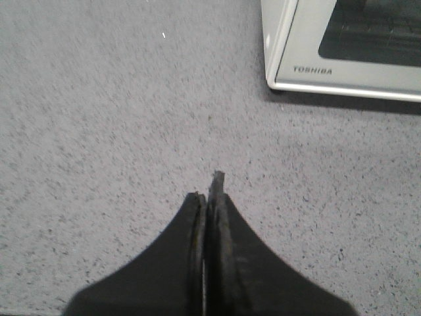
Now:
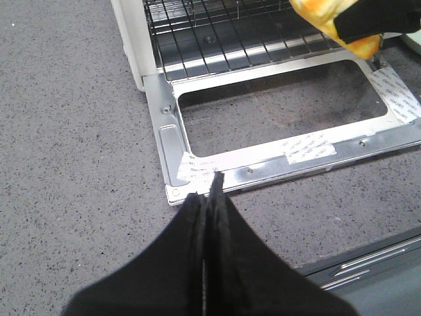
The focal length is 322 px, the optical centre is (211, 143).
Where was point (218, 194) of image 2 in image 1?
on the gripper
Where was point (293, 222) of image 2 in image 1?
[415, 282]
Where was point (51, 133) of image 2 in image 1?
[165, 101]
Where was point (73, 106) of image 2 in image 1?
[191, 83]
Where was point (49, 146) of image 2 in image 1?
[161, 112]
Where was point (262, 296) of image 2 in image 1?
on the gripper
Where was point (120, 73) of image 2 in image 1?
[244, 66]
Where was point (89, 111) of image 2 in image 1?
[206, 92]
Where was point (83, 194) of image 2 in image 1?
[182, 167]
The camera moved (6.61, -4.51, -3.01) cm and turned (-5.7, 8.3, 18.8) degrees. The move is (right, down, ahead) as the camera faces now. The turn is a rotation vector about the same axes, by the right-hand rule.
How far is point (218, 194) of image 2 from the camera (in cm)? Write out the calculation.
Match in image 1: it moves with the camera, so can't triangulate
Depth by eye: about 12.0 cm
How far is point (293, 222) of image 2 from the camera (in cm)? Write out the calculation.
Match in image 1: (415, 282)
Lens distortion: small
Corrected for the turn = (415, 282) rotated by (5.7, -8.3, -18.8) degrees = (376, 179)
Parallax in x = 376 - 293 = 83 px
Pixels from centre = 376 - 211 = 165 px
Depth = (focal length * move right - pixels from centre * move ahead) / parallax = (322 * 6.61 - 165 * (-3.01)) / 83 = (2128.42 - (-496.65)) / 83 = 2625.07 / 83 = 31.6 cm
